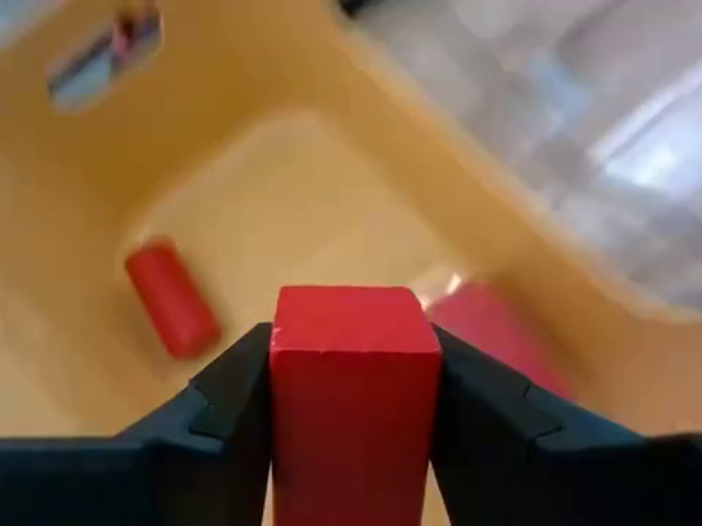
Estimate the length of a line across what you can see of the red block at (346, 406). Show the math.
Physical size ≈ 2.8 cm
Endpoints: (274, 406), (435, 406)
Apparent size = 435 - 274 = 161 px
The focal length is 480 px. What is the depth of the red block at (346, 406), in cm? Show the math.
Distance from the camera = focal length * physical size / apparent size = 480 * 2.8 / 161 = 8.3 cm
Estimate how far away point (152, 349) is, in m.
0.24
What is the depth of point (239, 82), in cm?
24.2
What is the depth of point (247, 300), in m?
0.25
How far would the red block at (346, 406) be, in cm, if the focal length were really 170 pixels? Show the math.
Distance from the camera = focal length * physical size / apparent size = 170 * 2.8 / 161 = 3.0 cm
